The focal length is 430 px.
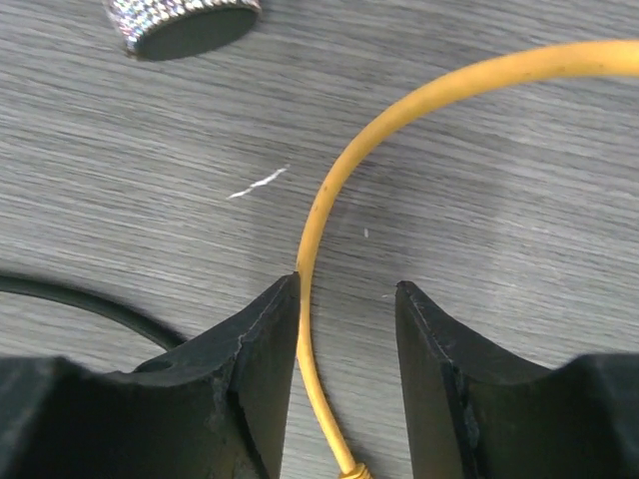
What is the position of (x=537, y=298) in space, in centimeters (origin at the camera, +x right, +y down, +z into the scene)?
(8.0, 2.2, 15.1)

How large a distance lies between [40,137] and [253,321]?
11.8 centimetres

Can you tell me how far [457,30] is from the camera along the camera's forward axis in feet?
0.44

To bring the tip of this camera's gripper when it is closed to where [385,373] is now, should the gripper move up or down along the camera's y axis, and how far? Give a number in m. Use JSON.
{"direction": "down", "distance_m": 0.035}

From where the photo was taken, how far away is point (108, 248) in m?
0.17

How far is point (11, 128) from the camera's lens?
6.46 inches

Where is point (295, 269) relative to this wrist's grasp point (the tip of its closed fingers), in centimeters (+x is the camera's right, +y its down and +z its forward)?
(-1.7, -0.6, 1.2)

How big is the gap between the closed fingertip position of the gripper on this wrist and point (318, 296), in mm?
17

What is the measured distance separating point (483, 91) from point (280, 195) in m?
0.08

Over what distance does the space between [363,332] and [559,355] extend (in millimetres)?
74

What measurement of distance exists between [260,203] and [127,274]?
61 millimetres

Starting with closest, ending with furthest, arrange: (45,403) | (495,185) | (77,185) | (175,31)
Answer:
(45,403)
(175,31)
(495,185)
(77,185)

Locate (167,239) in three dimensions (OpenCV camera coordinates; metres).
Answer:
(-0.057, 0.000, 0.166)

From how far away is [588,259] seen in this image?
14.5cm

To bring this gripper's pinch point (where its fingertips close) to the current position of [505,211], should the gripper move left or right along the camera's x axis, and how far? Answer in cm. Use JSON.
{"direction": "right", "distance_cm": 5.6}

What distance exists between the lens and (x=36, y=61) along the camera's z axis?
15.7 cm

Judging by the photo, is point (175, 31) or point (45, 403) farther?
point (175, 31)

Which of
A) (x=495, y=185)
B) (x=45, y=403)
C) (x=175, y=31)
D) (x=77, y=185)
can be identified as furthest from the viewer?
(x=77, y=185)

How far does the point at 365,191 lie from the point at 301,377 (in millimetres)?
79

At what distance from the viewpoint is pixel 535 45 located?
0.434 feet

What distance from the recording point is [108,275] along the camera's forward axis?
0.17 metres

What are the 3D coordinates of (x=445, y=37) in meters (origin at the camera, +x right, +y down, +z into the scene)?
(0.041, -0.065, 0.136)

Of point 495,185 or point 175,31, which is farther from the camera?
point 495,185

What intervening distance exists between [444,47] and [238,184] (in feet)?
0.28

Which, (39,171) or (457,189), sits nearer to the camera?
(457,189)

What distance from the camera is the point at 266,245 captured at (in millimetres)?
161

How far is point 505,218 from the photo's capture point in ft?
0.48
